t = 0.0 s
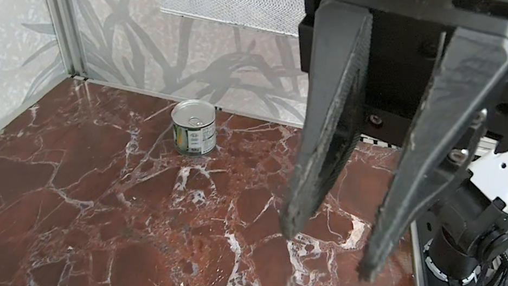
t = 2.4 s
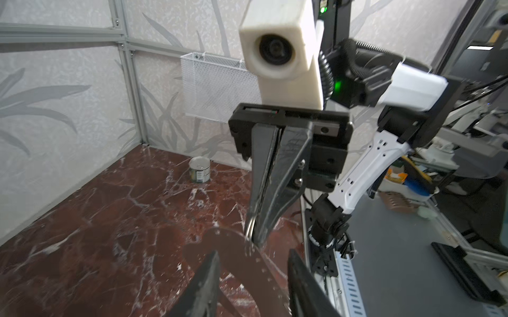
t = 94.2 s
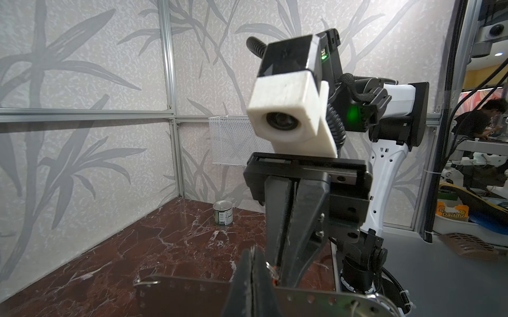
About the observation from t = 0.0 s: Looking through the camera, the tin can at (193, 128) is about 60.8 centimeters away.
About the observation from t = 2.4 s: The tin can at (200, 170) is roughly 6.9 centimeters across.
